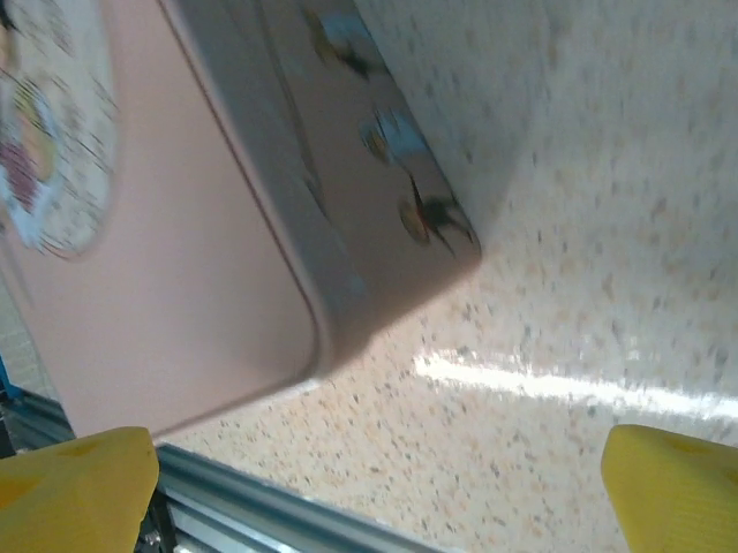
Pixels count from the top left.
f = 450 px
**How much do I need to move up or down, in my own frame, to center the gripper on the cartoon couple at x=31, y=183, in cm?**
up by 3.3 centimetres

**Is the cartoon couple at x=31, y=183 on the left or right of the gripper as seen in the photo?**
left

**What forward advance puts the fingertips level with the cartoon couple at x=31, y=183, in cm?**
8.9 centimetres

